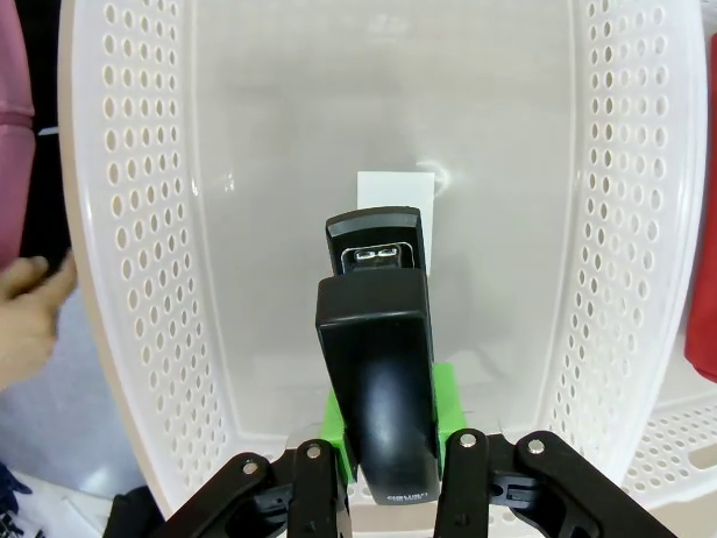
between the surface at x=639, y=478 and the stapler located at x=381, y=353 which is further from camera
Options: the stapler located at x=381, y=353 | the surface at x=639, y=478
the surface at x=639, y=478
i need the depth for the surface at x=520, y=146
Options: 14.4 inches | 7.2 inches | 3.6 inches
7.2 inches
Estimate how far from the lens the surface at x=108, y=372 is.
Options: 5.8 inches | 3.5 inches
5.8 inches
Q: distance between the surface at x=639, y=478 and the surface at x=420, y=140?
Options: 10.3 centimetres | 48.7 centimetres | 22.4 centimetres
22.4 centimetres
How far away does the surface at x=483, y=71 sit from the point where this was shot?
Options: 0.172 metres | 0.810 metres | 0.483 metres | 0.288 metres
0.172 metres
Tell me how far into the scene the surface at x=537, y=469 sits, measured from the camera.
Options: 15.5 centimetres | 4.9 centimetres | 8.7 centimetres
8.7 centimetres
